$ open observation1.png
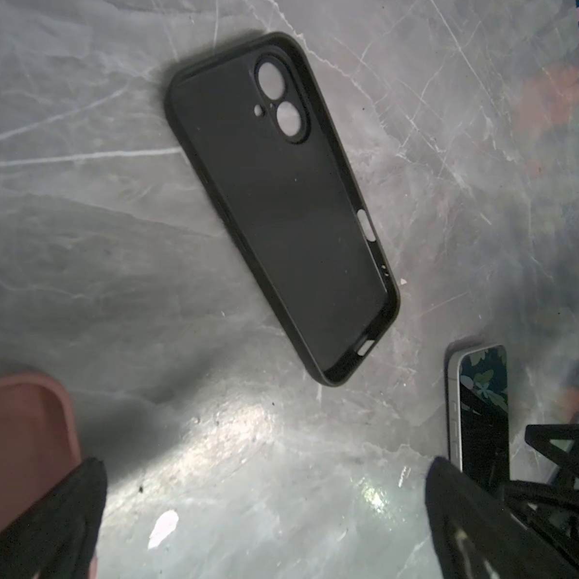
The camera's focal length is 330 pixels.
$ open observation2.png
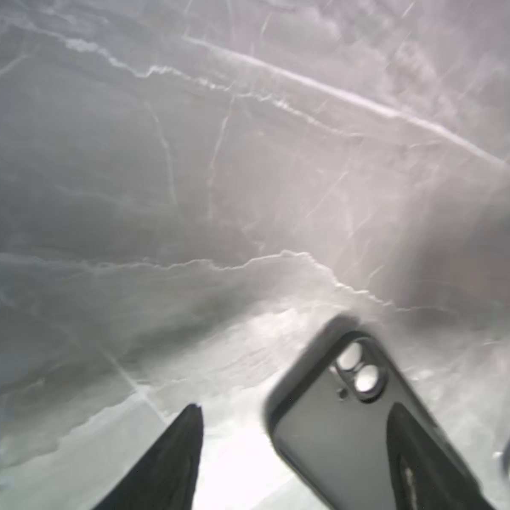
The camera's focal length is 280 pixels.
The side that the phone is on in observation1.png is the right.
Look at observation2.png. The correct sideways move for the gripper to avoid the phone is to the left.
